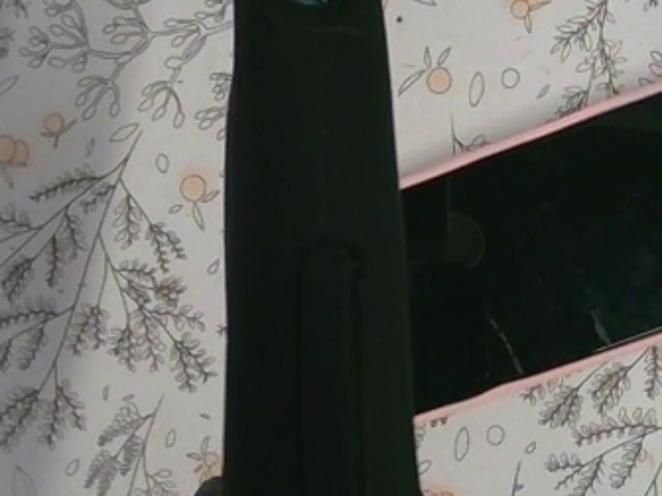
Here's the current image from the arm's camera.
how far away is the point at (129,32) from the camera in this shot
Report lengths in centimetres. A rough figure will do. 29 centimetres
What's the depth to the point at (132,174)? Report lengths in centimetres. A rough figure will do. 29 centimetres
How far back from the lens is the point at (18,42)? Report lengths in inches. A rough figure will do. 12 inches
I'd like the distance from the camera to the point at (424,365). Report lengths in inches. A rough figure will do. 11 inches
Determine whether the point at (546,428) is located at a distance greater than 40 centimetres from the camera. no
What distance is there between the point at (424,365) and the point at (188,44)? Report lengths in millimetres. 133 millimetres
